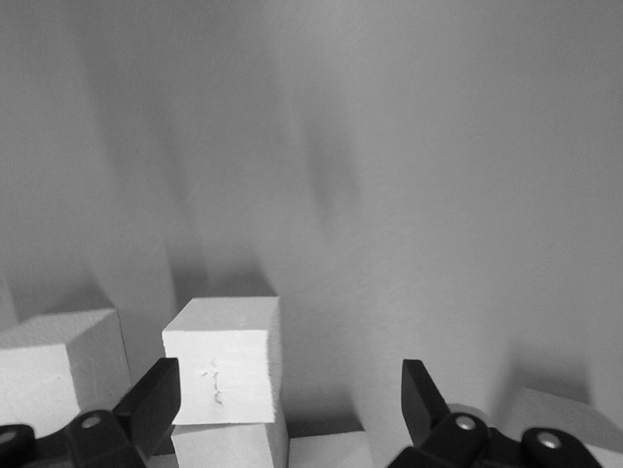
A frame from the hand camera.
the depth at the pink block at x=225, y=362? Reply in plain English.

That's 21.9 cm.

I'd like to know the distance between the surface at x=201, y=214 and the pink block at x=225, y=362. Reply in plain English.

10.3 cm

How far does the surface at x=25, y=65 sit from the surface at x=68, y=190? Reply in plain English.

Close to 8.4 cm.

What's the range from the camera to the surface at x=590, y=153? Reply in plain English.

Around 25.8 cm.

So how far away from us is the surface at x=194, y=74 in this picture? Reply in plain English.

Maybe 24.8 cm.

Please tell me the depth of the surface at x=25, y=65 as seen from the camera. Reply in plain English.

It's 24.7 cm away.

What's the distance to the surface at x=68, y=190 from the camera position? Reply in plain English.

I'd estimate 26.1 cm.

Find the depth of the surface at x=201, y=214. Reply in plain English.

26.4 cm from the camera.

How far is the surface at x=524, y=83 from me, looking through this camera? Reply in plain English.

25.0 cm.

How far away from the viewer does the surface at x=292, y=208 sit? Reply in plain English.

Approximately 26.3 cm.

